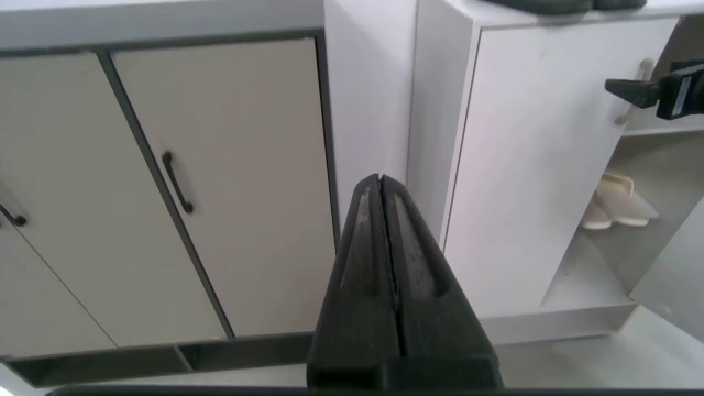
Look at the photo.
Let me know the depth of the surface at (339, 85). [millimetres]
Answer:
Roughly 752 mm
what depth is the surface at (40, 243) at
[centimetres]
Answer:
Roughly 60.5 cm
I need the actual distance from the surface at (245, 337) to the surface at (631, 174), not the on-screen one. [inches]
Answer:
Roughly 38.0 in
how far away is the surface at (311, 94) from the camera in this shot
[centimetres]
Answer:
Roughly 47.9 cm
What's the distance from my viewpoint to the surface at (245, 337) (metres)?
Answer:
Roughly 0.816 m
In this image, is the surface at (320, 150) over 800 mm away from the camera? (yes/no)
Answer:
No
